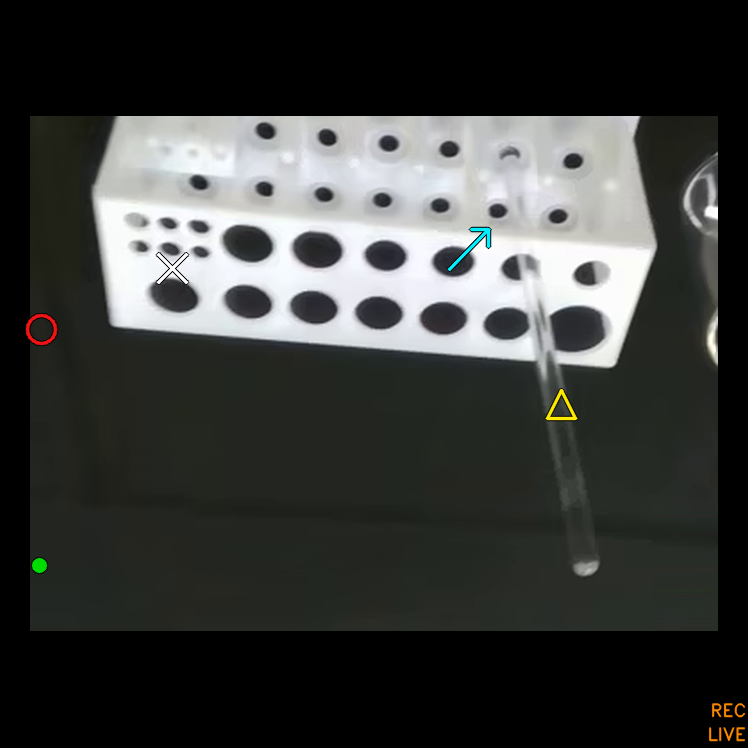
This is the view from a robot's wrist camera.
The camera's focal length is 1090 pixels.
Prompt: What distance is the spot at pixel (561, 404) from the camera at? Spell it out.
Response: sixteen inches

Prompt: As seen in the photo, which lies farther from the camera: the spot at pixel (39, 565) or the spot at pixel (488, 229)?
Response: the spot at pixel (39, 565)

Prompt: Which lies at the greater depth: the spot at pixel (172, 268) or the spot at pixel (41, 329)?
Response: the spot at pixel (41, 329)

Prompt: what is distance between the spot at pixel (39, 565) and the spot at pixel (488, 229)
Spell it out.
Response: eighteen inches

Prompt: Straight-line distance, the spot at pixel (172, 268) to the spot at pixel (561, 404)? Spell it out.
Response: seven inches

